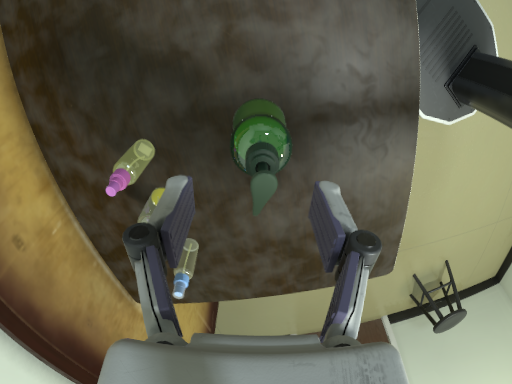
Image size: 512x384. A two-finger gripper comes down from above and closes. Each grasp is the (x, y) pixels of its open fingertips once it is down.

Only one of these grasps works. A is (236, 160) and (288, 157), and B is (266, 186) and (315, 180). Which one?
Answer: A

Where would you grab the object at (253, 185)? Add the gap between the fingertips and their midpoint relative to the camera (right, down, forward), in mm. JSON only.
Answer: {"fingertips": [[238, 178], [287, 179]], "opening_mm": 43, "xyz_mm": [6, -11, 232]}

